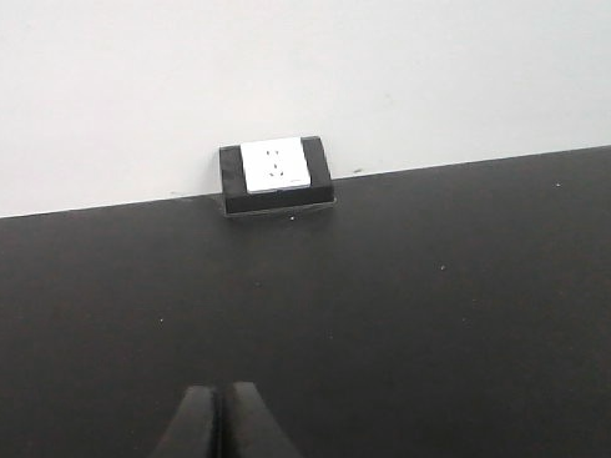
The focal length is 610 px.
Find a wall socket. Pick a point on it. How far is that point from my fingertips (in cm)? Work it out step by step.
Where the fingertips would meet: at (219, 424), depth ≈ 12.0 cm
Wall socket: at (276, 165), depth ≈ 82.8 cm
Forward = object depth − fingertip depth = 82.8 − 12.0 = 70.8 cm
Right of the fingertips ≈ 7.7 cm
Down from the fingertips ≈ -17.2 cm
Straight-line distance = √(forward² + right² + down²) = √(70.8² + 7.7² + (-17.2)²) = 73.3 cm
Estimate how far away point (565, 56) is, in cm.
84.4
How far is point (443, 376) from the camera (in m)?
0.478
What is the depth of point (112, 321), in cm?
60.4
